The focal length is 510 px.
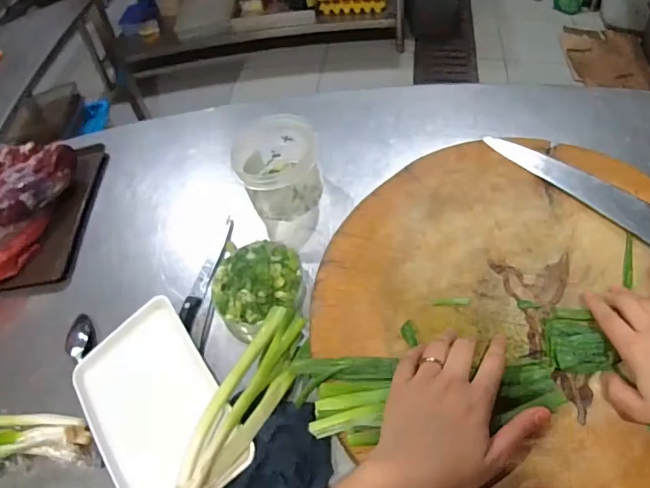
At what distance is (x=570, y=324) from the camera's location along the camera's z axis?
374 millimetres

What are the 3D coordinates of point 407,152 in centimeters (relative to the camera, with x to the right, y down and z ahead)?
(9.8, -11.3, 61.6)

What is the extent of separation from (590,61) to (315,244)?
1802 mm

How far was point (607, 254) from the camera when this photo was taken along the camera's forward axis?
41.0 cm

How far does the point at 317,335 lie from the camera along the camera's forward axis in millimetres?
416

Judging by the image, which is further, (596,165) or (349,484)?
(596,165)

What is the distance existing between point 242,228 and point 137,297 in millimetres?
147

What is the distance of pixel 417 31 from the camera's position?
1.987 meters

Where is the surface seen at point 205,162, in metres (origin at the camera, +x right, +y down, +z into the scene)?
(-0.166, -0.111, 0.680)

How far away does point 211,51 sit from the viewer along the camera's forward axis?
6.389 ft

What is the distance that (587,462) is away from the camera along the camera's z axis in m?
0.313

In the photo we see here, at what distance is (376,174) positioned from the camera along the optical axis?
61.0 centimetres

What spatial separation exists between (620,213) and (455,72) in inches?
65.10

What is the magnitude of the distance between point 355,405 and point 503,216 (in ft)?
0.734

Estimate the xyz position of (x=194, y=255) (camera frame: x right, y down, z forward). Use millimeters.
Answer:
(-153, 10, 584)

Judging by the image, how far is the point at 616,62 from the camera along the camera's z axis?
5.818 feet

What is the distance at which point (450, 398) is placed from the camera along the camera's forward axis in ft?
1.027

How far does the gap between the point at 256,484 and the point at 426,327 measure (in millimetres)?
201

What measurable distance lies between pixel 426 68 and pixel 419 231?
166.0 centimetres
